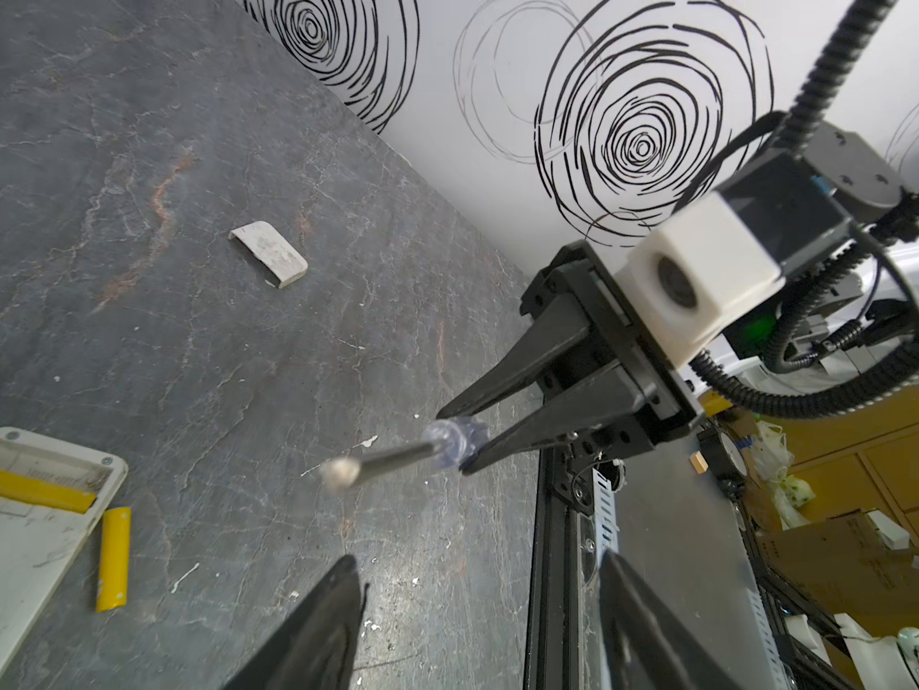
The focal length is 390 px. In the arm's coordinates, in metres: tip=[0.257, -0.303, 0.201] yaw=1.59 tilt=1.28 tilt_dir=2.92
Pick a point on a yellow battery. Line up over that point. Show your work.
Yellow battery: pixel (116, 518)
Spot straight below the gripper: (254, 659)
Error right in the picture: about -0.085 m
Error up in the picture: about 0.048 m
Picture right, in the arm's axes = (cos(yaw), sin(yaw)) = (cos(1.59), sin(1.59)) = (-0.019, 1.000)
Picture up, in the arm's axes = (-sin(yaw), cos(yaw)) = (-1.000, -0.019)
Move = error right * picture right + error up * picture up = -0.085 * (-0.019, 1.000) + 0.048 * (-1.000, -0.019) = (-0.046, -0.086) m
Goal = tip + move = (0.257, -0.303) + (-0.046, -0.086) = (0.211, -0.389) m
Length of the move = sqrt((-0.046)^2 + (-0.086)^2) = 0.098 m
Lined up before moving (within 0.02 m)? 0.098 >= 0.02, so no
